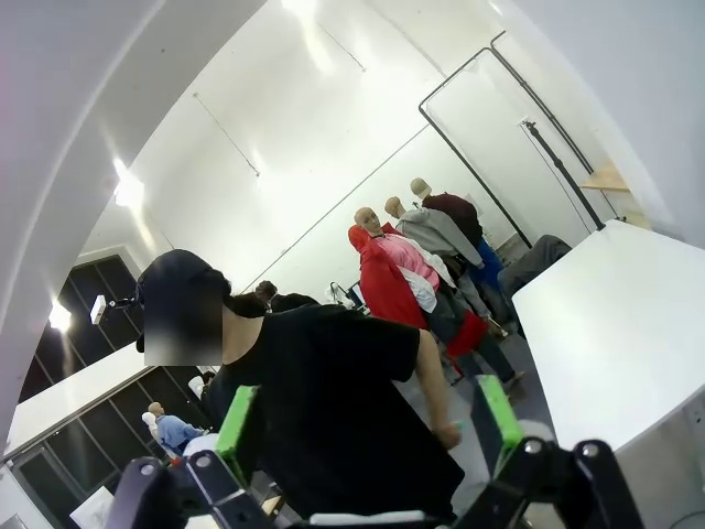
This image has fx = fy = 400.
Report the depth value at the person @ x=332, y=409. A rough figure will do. approximately 82 centimeters
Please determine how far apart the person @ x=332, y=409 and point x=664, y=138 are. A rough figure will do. approximately 129 centimeters
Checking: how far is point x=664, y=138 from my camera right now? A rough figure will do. approximately 94 centimeters
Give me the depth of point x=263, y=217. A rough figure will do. approximately 540 centimeters
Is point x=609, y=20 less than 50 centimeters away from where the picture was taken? no
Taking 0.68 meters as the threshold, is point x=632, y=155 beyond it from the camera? yes
